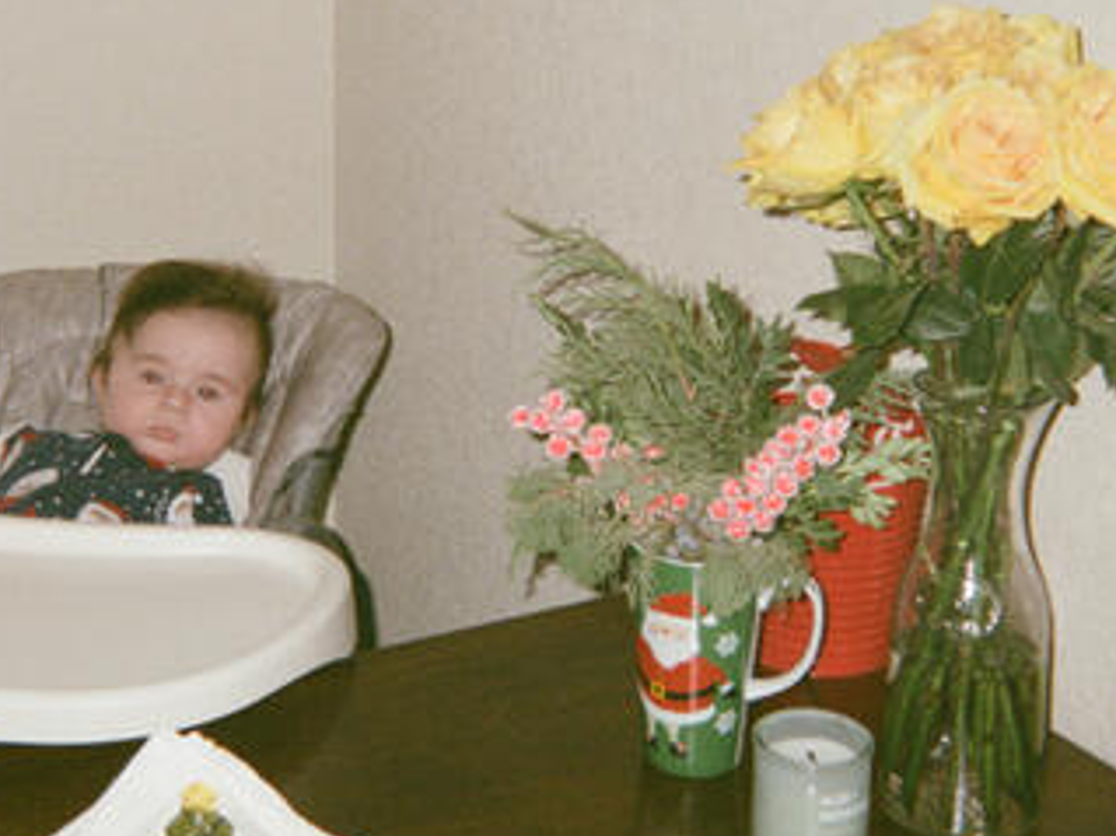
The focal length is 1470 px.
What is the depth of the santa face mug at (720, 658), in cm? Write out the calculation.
Endpoints: (702, 564), (702, 779)
Real size ≈ 15.8 cm
Apparent size = 779 − 564 = 215 px
Depth = focal length × real size / apparent size = 1470 × 15.8 / 215 = 108.0 cm
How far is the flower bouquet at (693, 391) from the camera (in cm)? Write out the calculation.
Endpoints: (511, 428), (924, 430)
Real size ≈ 29.5 cm
Apparent size = √((924 − 511)² + (430 − 428)²) = 413 px
Depth = focal length × real size / apparent size = 1470 × 29.5 / 413 = 105.0 cm
